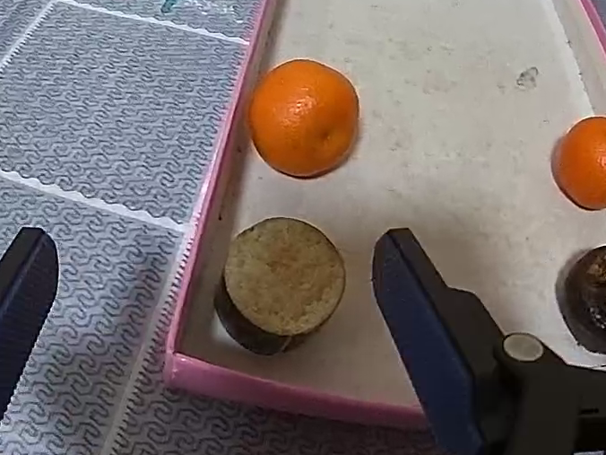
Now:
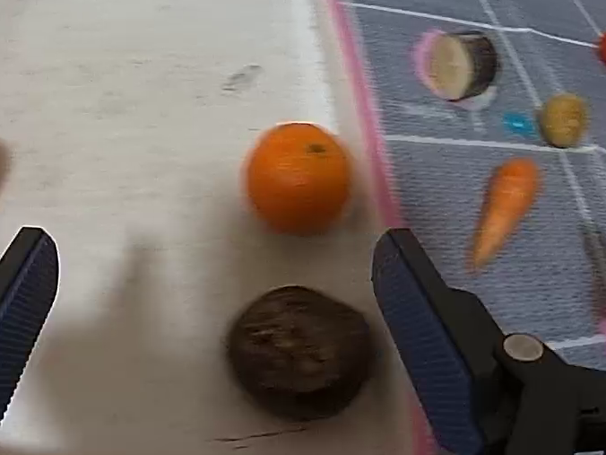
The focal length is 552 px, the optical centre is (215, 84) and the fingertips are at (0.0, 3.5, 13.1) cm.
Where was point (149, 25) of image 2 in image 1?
[445, 17]
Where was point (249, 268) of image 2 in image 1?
[563, 233]
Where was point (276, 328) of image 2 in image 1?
out of view
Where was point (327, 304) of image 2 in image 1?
out of view
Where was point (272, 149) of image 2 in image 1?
[591, 134]
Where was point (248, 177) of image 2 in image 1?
[562, 156]
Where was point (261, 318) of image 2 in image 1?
[601, 267]
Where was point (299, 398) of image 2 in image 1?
out of view
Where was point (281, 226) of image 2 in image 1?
[591, 199]
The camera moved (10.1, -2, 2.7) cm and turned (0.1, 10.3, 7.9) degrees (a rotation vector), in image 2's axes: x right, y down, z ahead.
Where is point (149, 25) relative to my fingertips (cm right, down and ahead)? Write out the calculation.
Match in image 1: (445, 17)
Lens distortion: too large to triangulate
Depth ≈ 27.7 cm
Right of the camera = (x − centre x) × depth ÷ focal length = (149 − 215) × 27.7 ÷ 552 = -3.3 cm
Down from the camera = (y − centre y) × depth ÷ focal length = (25 − 84) × 27.7 ÷ 552 = -3.0 cm
Offset = (right, down, depth) − fingertips = (-3.3, -3.0, 27.7) − (0.0, 3.5, 13.1) = (-3.3, -6.5, 14.6) cm
Between the fingers? no
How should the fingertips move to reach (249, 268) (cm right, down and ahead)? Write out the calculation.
Match in image 1: (563, 233)
Lens distortion: too large to triangulate
Depth ≈ 18.5 cm
Right of the camera ≈ 1.2 cm
Down from the camera ≈ 6.4 cm
Offset = (right, down, depth) − fingertips = (1.2, 6.4, 18.5) − (0.0, 3.5, 13.1) = (1.2, 2.9, 5.4) cm
Between the fingers? no
